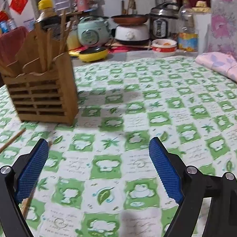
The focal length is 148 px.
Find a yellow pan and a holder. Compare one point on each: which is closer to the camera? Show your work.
Yellow pan: at (94, 53), depth ~ 68.3 cm
Holder: at (43, 95), depth ~ 27.2 cm
Comparison: 27.2 < 68.3
Closer: holder
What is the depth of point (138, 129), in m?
0.255
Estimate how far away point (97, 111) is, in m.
0.325
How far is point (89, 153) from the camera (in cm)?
22.4
